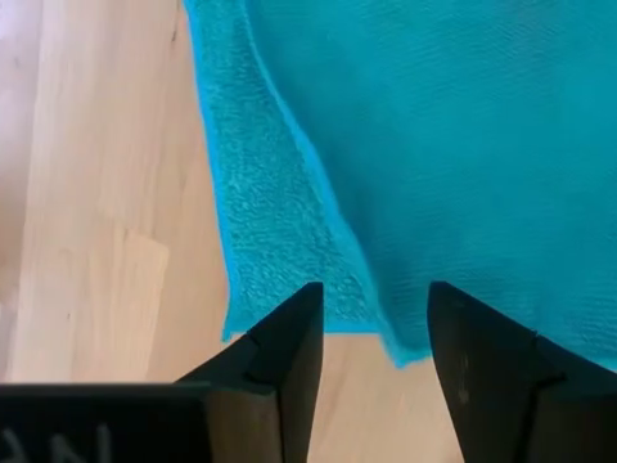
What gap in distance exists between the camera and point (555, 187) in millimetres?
124

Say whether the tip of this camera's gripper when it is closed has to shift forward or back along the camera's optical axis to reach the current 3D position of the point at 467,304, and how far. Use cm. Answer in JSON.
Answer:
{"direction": "back", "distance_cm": 2.0}

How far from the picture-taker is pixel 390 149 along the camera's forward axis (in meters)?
0.144

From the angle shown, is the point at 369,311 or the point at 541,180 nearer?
the point at 541,180

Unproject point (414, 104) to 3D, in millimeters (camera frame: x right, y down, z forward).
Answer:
(36, -42, 138)

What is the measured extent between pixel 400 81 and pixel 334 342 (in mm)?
101

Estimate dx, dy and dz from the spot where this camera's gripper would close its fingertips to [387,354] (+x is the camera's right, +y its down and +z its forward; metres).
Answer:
(0.013, 0.027, 0.050)

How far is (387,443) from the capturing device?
0.541ft

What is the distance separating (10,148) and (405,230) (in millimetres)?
209

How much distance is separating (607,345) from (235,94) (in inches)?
6.23

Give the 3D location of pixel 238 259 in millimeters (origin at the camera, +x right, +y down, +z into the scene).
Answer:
(-29, 12, 178)

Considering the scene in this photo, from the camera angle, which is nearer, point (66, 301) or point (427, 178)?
point (427, 178)

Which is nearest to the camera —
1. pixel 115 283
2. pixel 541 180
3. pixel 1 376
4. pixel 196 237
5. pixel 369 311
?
pixel 541 180

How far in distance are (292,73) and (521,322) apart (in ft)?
0.390

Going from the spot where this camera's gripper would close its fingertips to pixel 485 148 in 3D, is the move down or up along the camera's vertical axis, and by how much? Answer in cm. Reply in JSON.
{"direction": "up", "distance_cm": 4.7}

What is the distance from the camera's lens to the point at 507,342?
0.070 metres

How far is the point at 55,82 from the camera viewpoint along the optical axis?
204 millimetres

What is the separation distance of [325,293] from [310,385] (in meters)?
0.080

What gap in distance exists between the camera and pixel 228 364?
2.57 inches

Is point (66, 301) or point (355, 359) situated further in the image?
point (66, 301)

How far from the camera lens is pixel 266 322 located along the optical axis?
82 millimetres

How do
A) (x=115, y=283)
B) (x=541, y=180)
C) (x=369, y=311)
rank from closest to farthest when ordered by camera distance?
(x=541, y=180)
(x=369, y=311)
(x=115, y=283)

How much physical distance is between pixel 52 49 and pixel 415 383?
220 millimetres

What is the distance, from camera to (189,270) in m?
0.191

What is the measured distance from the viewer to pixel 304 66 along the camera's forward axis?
0.151 meters

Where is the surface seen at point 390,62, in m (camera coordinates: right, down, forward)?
(0.028, -0.057, 0.139)

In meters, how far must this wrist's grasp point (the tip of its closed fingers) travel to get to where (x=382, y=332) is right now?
0.053
